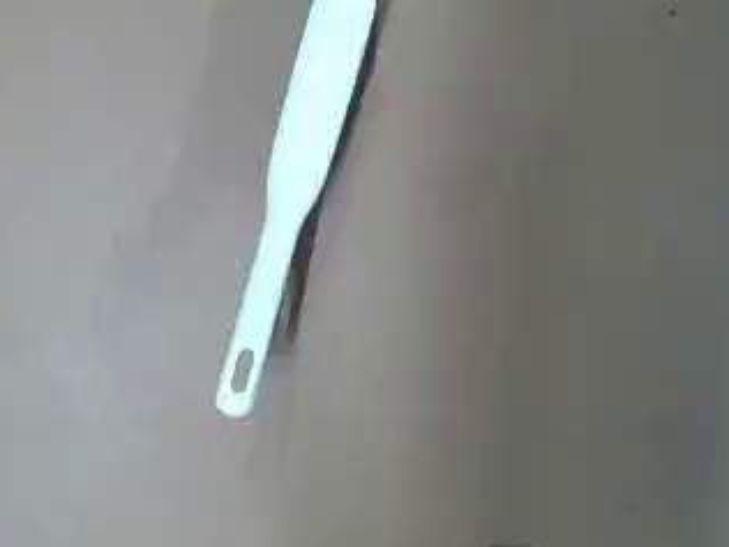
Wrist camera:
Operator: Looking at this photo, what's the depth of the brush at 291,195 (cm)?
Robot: The camera is 57.0 cm from the brush at 291,195.
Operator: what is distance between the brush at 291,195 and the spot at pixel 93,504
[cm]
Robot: Close to 27.2 cm.
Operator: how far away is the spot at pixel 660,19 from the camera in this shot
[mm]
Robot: I'd estimate 610 mm.
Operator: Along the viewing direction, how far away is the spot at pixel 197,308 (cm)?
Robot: 61.8 cm or so.
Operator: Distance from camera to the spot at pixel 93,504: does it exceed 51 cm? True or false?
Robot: true
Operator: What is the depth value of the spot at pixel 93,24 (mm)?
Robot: Looks like 583 mm.
